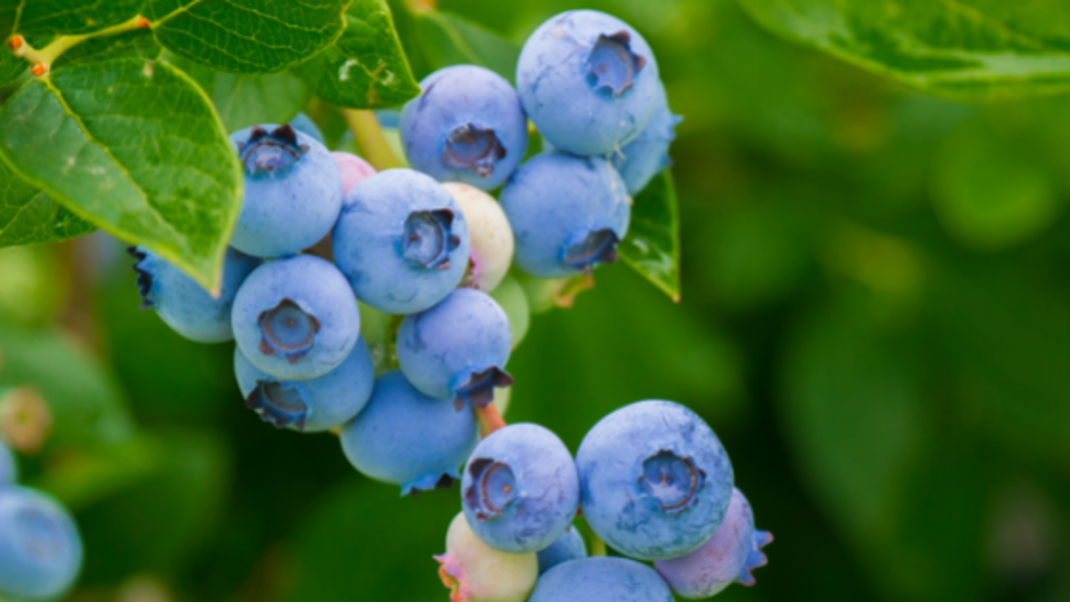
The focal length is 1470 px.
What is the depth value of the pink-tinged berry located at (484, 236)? approx. 16.5 cm
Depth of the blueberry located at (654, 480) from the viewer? approx. 15.0 cm
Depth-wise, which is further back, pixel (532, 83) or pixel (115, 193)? pixel (532, 83)
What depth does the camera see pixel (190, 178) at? approx. 13.5 cm
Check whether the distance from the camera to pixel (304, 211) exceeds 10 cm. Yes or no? yes
